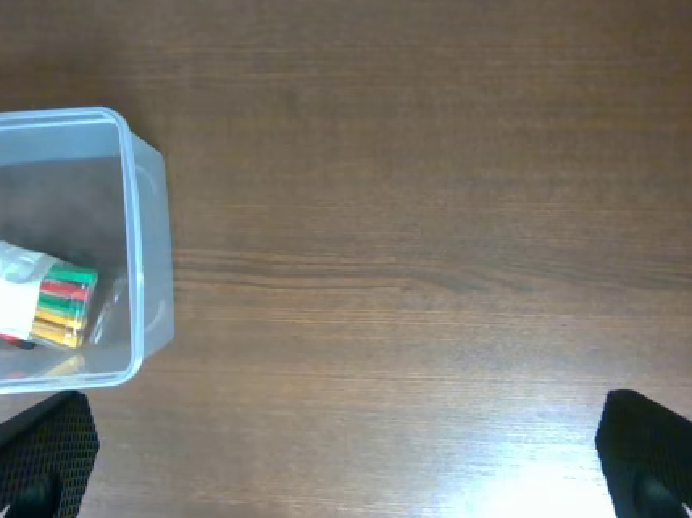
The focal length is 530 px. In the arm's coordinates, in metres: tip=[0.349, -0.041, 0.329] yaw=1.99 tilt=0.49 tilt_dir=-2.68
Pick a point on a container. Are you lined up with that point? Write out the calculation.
Container: pixel (70, 173)
Spot straight below the gripper: (349, 294)
Error right in the image ~ -0.243 m
Error up in the image ~ 0.102 m
Image right, in the arm's axes = (cos(yaw), sin(yaw)) = (cos(1.99), sin(1.99)) = (-0.407, 0.913)
Image up, in the arm's axes = (-sin(yaw), cos(yaw)) = (-0.913, -0.407)
Move = error right * image right + error up * image up = -0.243 * (-0.407, 0.913) + 0.102 * (-0.913, -0.407) = (0.006, -0.263) m
New position = tip + move = (0.349, -0.041) + (0.006, -0.263) = (0.355, -0.304) m
Distance to move = sqrt(0.006**2 + (-0.263)**2) = 0.263 m
Lined up (within 0.02 m)? 0.263 >= 0.02, so no
